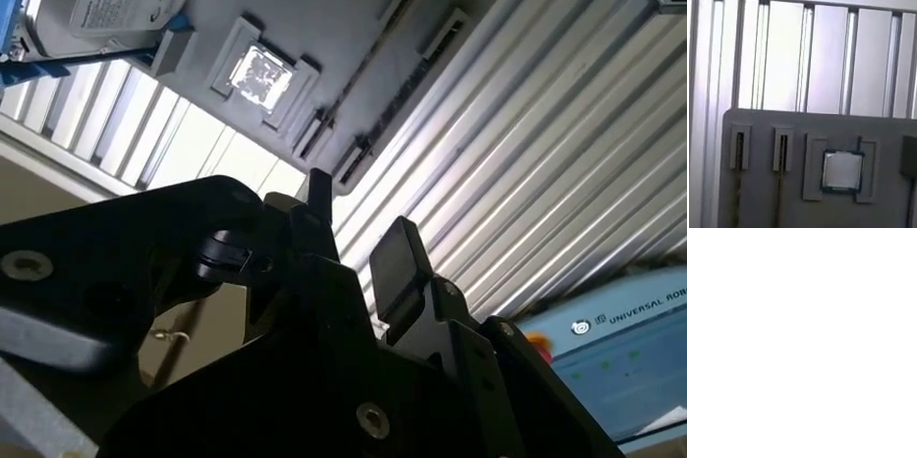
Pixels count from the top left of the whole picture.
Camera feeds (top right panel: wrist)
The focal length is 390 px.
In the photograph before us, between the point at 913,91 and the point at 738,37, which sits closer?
the point at 738,37

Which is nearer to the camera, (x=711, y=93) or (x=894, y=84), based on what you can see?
(x=711, y=93)

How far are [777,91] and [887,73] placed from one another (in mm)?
99

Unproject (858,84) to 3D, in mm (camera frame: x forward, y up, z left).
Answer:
(357, 26, -48)

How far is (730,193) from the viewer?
332mm

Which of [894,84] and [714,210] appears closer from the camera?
[714,210]

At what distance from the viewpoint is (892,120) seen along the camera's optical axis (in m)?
0.35

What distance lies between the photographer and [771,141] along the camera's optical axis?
1.098 feet

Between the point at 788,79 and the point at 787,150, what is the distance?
0.07 m

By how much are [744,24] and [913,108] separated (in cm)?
16.9

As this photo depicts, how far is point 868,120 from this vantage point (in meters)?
0.35

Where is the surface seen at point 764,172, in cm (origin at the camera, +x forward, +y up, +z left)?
(33.4, -5.1, 3.4)

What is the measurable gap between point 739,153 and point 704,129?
0.149ft

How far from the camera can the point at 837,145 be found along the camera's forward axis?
34.1 centimetres

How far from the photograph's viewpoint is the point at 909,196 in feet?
1.16

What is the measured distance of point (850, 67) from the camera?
1.167ft

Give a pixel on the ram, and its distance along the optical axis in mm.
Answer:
(775, 215), 336 mm

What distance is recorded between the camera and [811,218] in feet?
1.12
